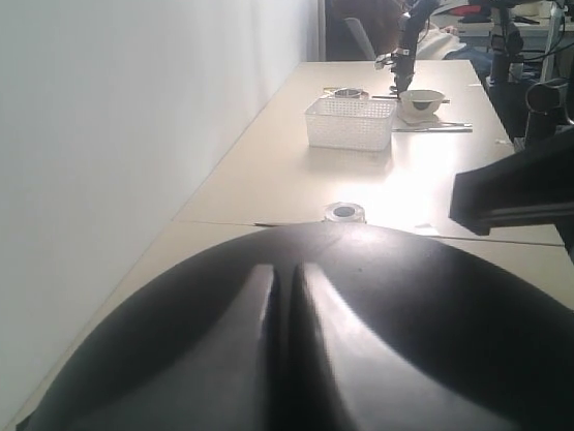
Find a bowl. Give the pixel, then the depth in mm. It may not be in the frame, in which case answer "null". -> x=421, y=100, 1344 mm
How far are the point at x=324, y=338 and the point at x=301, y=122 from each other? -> About 1318 mm, straight-line.
